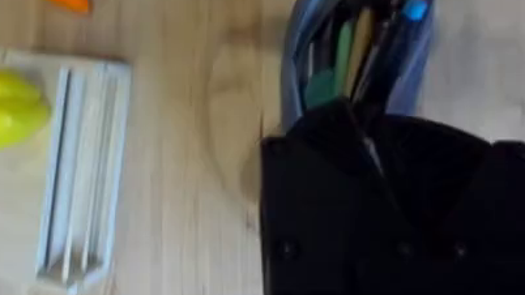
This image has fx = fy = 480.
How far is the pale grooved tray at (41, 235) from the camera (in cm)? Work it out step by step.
Physical size ≈ 19.1 cm
Edge pixels: (35, 283), (60, 56)
Size in the image = √((60 - 35)² + (283 - 56)²) = 228 px
Depth = focal length × physical size / size in the image = 480 × 19.1 / 228 = 40.2 cm
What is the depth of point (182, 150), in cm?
43.7
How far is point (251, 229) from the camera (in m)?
0.422
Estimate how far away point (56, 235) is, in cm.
41.3
